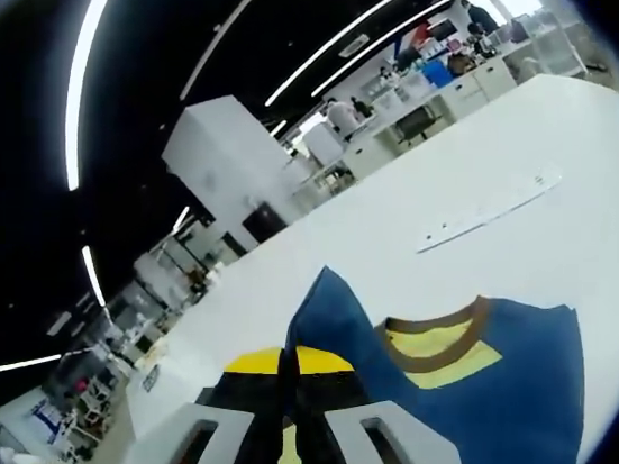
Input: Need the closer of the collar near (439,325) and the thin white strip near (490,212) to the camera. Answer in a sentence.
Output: Between the collar near (439,325) and the thin white strip near (490,212), the lens is nearest to the collar.
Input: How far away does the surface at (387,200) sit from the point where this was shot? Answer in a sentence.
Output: Looking through the camera, the surface at (387,200) is about 62.1 centimetres away.
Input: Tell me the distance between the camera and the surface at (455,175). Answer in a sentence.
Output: Relative to the camera, the surface at (455,175) sits at a depth of 44.8 centimetres.
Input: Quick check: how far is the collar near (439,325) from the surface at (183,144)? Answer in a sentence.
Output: The Euclidean distance from the collar near (439,325) to the surface at (183,144) measures 345.1 centimetres.
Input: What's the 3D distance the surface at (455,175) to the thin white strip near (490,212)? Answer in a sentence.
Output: distance from the surface at (455,175) to the thin white strip near (490,212) is roughly 18.9 centimetres
